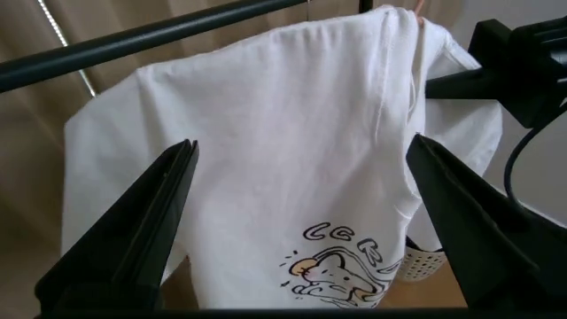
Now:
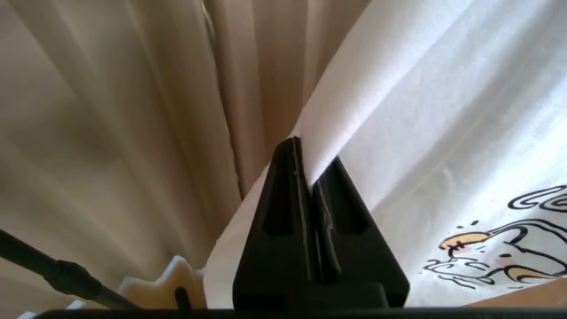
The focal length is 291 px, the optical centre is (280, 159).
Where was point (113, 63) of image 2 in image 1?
[35, 168]
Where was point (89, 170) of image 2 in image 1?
[24, 267]
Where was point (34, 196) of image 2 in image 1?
out of view
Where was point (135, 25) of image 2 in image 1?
[53, 134]
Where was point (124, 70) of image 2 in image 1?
[47, 171]
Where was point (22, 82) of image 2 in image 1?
out of view
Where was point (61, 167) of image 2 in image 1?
out of view
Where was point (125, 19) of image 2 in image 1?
[41, 131]
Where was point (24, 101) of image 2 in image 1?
out of view
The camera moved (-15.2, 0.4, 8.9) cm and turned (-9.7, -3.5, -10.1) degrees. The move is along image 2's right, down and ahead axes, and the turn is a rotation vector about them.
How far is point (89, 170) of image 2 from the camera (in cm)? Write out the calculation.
Same point in image 1: (24, 267)
Lens distortion: small
Without the rotation = (24, 267) rotated by (9.7, 3.5, 10.1) degrees = (52, 170)
Disparity in x = 52 - 89 = -37 px
Pixels from centre = 52 - 280 = -228 px
Depth = (focal length × move right - pixels from centre × move ahead) / disparity = (291 × (-15.2) - (-228) × 8.9) / (-37) = (-4423.2 - (-2029.2)) / (-37) = -2394 / (-37) = 64.7 cm
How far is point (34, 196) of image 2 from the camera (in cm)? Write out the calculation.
Same point in image 1: out of view, so can't triangulate
Estimated depth ≈ 62.9 cm
